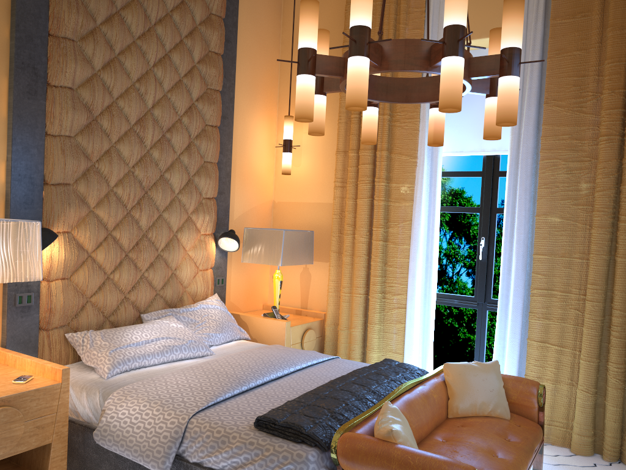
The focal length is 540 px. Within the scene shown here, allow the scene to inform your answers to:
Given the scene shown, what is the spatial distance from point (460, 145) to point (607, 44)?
4.21ft

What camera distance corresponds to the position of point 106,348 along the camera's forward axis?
3285mm

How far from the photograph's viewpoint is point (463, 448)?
8.80 feet

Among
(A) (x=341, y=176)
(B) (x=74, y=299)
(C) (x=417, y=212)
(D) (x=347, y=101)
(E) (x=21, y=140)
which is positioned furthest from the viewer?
(A) (x=341, y=176)

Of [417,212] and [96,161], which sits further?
[417,212]

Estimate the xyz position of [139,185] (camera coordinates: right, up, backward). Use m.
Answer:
(-1.22, 0.43, -3.79)

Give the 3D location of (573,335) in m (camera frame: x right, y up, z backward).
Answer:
(1.82, -0.62, -3.79)

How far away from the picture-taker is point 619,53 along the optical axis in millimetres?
3560

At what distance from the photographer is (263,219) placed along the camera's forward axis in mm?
5187

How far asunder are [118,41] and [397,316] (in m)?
2.91

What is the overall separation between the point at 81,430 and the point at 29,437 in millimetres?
378

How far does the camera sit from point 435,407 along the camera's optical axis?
302 cm

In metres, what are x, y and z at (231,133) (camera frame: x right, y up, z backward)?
(-0.69, 0.96, -4.64)

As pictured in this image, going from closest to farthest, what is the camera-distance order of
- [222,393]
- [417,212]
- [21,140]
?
[222,393]
[21,140]
[417,212]

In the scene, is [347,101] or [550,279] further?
[550,279]

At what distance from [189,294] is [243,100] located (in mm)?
1786

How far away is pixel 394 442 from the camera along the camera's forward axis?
2193 millimetres

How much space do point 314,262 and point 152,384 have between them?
236 centimetres

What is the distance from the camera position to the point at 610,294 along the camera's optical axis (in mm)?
3667

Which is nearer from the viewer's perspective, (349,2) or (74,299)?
(74,299)

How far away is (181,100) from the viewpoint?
406 centimetres

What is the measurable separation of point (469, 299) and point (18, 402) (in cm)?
338

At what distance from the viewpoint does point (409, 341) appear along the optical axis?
4396mm
